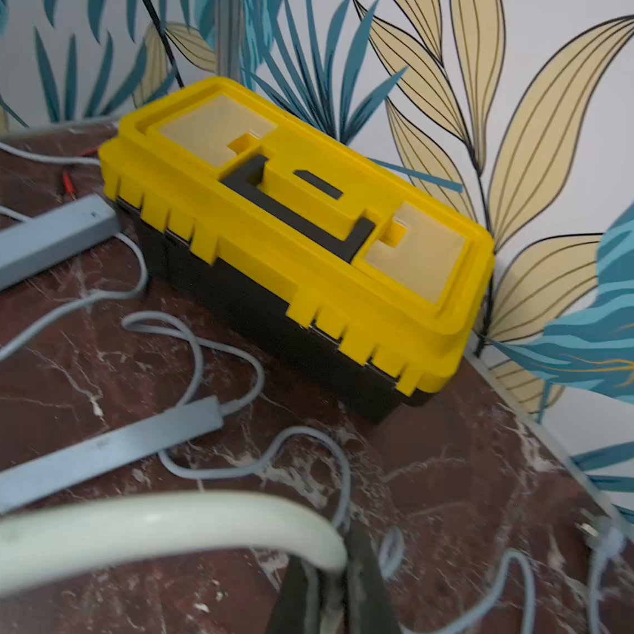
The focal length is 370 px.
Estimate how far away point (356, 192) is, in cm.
34.8
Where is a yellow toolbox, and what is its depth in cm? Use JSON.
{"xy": [332, 261], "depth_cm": 29.0}
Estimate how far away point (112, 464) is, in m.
0.304
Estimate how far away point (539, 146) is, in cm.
38.4
